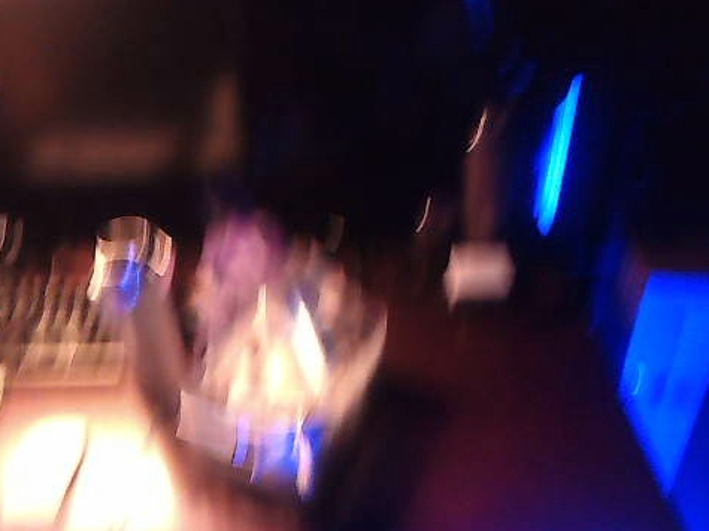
[request] How far back is pixel column 255, row 38 relative to pixel column 215, row 504, as seen by the camera (m)? Format: JSON
[reply] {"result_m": 0.263}
[request] Find the distance between pixel column 147, row 203 and the camera. (Unit: m) Format: JSON
[reply] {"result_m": 1.049}
[request] I need to know which is nearer the camera, pixel column 529, row 467 or pixel column 660, row 327. Format: JSON
[reply] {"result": "pixel column 529, row 467"}
[request] Does pixel column 245, row 41 fall at a range of less than 0.5 m from the camera? Format: JSON
[reply] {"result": false}
